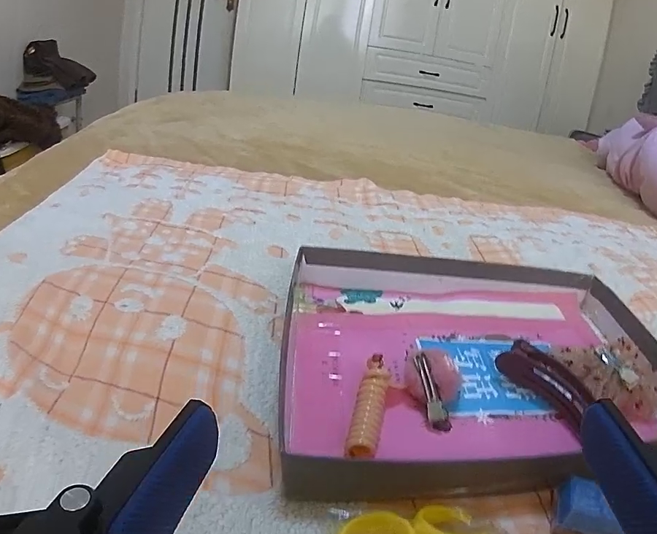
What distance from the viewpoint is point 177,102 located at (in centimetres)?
130.1

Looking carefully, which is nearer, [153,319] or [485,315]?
[153,319]

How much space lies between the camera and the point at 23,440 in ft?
0.695

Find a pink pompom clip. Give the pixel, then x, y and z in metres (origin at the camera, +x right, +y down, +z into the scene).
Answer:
(433, 384), at (0.066, 0.075, 0.275)

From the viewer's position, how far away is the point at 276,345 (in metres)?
0.331

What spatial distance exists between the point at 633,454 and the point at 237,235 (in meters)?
0.449

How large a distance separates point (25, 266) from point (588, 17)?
3213 millimetres

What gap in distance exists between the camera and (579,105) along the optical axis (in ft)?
8.434

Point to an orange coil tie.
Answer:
[367,417]

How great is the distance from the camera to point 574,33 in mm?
2347

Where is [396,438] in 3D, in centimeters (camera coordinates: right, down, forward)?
(4.0, 10.5, 25.9)

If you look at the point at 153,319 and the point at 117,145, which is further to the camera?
the point at 117,145

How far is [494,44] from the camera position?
95.58 inches

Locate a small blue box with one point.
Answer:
(583, 501)

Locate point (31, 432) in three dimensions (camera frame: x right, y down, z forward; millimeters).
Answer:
(-187, 96, 218)

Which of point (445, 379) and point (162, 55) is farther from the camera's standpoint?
point (162, 55)

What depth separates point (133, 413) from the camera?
0.251 meters

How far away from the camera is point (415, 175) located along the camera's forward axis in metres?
0.789

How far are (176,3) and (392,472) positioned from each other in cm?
341.6

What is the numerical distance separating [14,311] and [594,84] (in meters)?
3.263
